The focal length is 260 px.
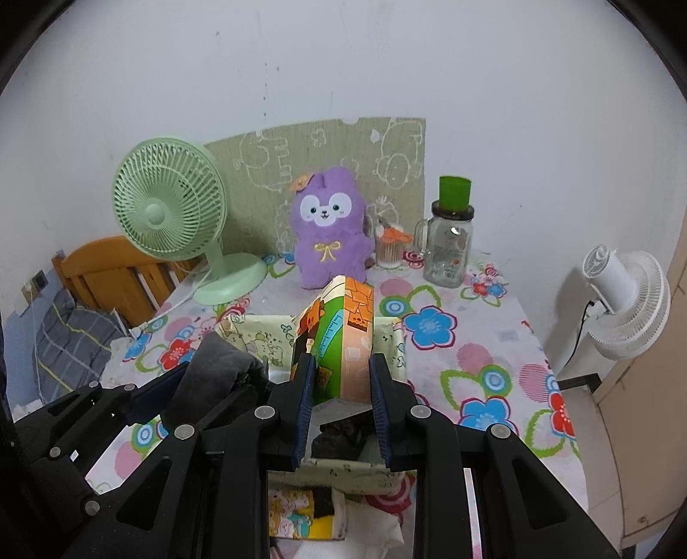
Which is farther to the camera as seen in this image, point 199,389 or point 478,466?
point 199,389

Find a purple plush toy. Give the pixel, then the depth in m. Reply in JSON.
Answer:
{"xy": [328, 232], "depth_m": 0.436}

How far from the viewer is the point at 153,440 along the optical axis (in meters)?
0.24

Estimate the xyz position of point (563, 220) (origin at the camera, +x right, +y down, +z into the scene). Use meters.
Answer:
(0.537, -0.180, 0.454)

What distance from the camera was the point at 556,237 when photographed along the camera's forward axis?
1.589 ft

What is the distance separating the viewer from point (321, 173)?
46.9cm

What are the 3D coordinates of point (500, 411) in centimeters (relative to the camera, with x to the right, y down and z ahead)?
(18.8, 13.8, 25.1)

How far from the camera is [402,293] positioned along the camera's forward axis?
0.45 metres

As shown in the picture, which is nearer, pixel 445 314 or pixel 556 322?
pixel 445 314

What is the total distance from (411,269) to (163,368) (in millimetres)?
484

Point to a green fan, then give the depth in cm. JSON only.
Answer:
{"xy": [169, 210], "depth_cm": 31.4}

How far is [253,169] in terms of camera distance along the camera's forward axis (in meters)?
0.49

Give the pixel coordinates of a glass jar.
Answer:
(448, 245)

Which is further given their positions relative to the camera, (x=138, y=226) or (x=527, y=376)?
(x=138, y=226)

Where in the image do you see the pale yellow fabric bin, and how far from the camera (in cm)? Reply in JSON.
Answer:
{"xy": [389, 328], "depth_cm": 26.4}

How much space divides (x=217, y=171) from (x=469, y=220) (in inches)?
15.33

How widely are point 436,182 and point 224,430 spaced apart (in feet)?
1.74

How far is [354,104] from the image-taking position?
15.57 inches

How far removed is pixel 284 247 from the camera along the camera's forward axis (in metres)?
0.60

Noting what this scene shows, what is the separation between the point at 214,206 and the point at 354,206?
0.767ft

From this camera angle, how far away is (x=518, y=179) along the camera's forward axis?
1.407 feet

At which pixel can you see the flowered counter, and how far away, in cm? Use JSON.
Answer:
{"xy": [472, 370], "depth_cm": 30.5}
